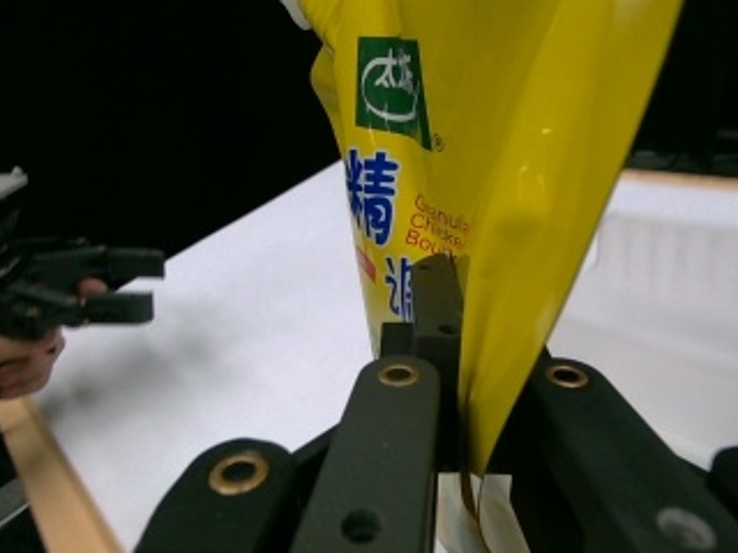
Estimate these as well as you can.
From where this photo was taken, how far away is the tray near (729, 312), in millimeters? 247 mm
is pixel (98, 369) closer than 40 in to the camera yes
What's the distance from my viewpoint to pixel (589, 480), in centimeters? 5.3 cm
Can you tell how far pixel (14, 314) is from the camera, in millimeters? 322 mm
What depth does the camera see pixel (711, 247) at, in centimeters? 24.0 cm
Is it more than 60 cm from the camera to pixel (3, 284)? no
